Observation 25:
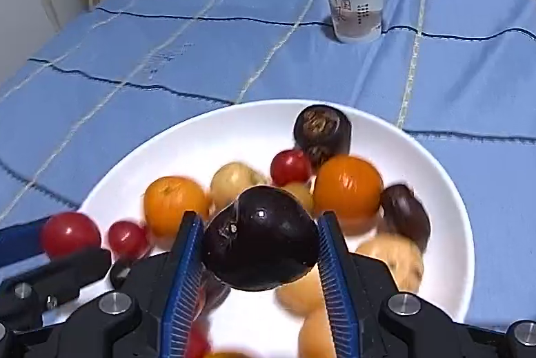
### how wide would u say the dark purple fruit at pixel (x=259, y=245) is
1.2 inches wide.

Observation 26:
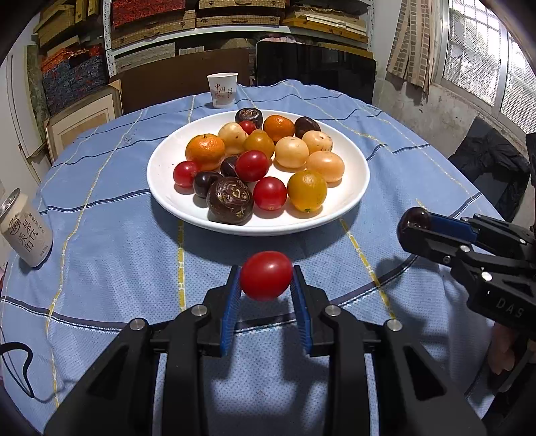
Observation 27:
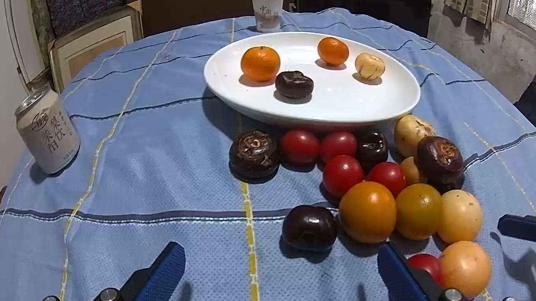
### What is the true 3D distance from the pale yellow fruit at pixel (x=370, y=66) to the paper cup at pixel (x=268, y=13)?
That's roughly 12.0 inches.

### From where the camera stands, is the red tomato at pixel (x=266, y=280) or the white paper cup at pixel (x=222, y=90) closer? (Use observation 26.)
The red tomato sits closer.

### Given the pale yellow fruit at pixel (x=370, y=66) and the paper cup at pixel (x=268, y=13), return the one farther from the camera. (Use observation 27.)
The paper cup.

